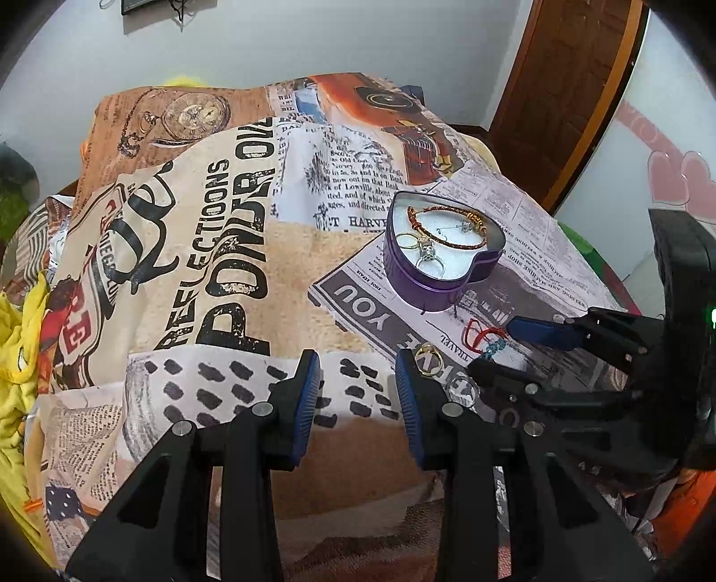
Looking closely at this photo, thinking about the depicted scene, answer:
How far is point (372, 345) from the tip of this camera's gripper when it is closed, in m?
0.04

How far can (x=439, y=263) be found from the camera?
18.9cm

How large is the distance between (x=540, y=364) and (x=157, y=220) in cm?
33.7

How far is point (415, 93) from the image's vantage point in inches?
44.42

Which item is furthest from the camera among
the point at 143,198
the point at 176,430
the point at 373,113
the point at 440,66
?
the point at 440,66

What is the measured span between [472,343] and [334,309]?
98 millimetres

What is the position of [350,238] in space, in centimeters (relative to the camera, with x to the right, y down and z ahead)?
(-0.7, -4.2, 22.6)

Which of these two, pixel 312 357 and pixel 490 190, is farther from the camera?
pixel 490 190

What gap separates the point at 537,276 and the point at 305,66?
1365mm

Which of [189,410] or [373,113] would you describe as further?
[373,113]

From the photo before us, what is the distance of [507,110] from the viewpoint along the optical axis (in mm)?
1501

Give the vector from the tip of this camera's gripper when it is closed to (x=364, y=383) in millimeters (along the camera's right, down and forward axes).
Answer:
(3, 16, 11)

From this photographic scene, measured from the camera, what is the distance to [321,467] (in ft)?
0.32

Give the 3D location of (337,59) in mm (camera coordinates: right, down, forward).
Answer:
(-107, -1136, 1008)

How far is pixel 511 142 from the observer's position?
1611 mm

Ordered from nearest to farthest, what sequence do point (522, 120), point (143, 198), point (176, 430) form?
point (176, 430) < point (143, 198) < point (522, 120)

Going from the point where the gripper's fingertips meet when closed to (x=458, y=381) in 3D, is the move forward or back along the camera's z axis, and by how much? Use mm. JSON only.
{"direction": "forward", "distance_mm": 27}

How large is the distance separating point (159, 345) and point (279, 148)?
8.71 inches

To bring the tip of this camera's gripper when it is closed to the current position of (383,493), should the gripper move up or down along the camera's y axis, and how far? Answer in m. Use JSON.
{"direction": "down", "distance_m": 0.050}

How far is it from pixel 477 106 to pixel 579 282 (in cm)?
208.6

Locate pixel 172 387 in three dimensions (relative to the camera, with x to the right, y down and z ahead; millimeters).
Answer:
(-83, 44, 95)

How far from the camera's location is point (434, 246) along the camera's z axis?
0.20 m

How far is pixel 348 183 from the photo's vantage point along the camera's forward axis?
0.25 m

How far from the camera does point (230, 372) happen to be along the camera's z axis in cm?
11.7

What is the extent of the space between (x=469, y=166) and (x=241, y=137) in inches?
11.30

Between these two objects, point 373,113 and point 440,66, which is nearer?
point 373,113

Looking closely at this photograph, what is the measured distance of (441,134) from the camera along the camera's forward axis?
41.2 centimetres
